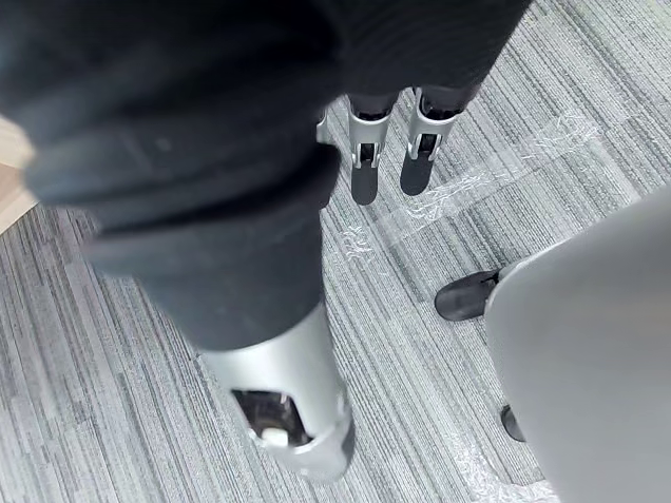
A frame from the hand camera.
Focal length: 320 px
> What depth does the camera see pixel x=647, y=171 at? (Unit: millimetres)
508 millimetres
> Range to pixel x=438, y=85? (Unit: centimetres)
7.3 centimetres
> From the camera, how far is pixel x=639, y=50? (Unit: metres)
0.529 metres
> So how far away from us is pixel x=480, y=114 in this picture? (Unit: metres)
0.591 metres
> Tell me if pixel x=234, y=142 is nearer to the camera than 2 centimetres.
no
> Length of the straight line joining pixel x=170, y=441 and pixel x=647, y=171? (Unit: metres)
1.041 metres
